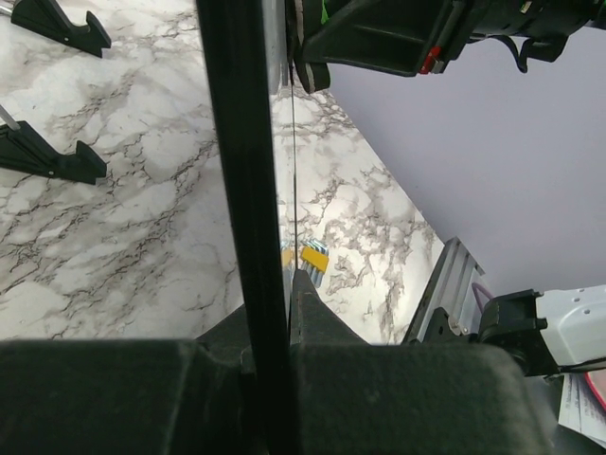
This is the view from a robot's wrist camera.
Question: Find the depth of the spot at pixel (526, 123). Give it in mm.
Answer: roughly 558 mm

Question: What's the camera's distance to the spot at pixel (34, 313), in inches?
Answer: roughly 9.0 in

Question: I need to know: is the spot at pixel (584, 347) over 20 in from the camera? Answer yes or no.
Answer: no

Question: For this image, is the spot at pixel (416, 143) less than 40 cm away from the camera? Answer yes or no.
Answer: no

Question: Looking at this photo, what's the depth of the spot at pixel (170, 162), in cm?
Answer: roughly 35.5 cm

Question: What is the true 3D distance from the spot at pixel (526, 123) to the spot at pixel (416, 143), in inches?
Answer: roughly 6.7 in

